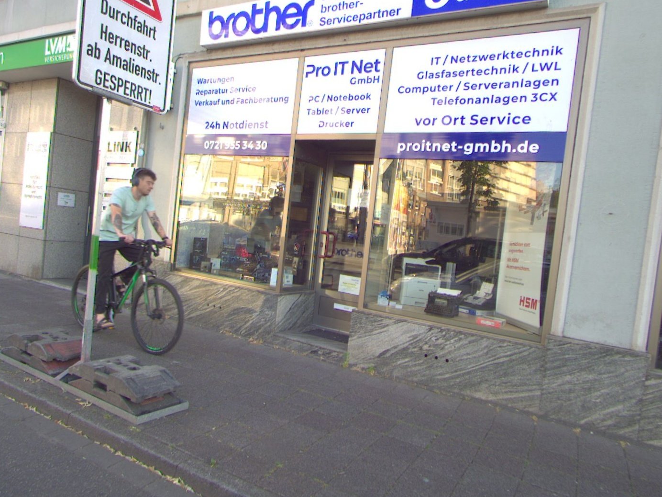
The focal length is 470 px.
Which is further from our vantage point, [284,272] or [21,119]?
[21,119]

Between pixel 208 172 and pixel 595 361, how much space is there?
5.20 metres

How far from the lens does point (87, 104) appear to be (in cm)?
805

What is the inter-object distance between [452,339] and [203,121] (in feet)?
13.3

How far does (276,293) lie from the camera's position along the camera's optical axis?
5.49 meters

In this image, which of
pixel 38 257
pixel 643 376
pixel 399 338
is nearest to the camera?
pixel 643 376

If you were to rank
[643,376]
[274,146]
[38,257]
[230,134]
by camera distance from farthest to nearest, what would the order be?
[38,257]
[230,134]
[274,146]
[643,376]

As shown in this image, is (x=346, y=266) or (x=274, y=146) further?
(x=346, y=266)

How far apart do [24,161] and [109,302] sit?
4700 mm

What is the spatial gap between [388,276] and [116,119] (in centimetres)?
457

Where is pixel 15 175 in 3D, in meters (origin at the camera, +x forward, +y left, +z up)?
(8.11, 5.56, 1.23)

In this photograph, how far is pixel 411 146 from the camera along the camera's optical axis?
187 inches

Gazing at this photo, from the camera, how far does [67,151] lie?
783 centimetres

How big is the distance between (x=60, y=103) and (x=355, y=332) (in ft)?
20.0

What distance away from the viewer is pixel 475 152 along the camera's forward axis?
449 cm

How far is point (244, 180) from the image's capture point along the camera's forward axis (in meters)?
7.98

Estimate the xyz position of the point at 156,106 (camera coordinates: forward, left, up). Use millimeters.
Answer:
(3894, 1458, 1143)

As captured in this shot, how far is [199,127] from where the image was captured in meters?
6.15

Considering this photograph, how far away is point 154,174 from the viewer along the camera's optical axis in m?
6.49

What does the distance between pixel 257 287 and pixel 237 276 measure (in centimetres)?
59

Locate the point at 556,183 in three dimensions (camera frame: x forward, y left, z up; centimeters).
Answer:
(435, -203, 56)

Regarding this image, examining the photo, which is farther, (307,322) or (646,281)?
(307,322)

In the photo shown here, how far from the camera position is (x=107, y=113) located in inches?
321
